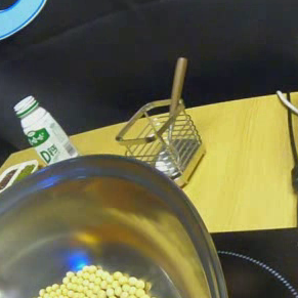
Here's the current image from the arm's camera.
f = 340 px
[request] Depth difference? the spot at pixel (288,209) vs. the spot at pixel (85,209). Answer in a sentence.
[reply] Relative to the camera, the spot at pixel (288,209) is deeper than the spot at pixel (85,209) by 114 millimetres.
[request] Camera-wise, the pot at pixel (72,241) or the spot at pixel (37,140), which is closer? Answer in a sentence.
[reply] When the pot at pixel (72,241) and the spot at pixel (37,140) are compared by distance to the camera, the closer is the pot at pixel (72,241).
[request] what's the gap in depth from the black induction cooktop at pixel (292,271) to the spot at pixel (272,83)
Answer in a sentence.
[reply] With the black induction cooktop at pixel (292,271) set to zero depth, the spot at pixel (272,83) sits at 465 millimetres.
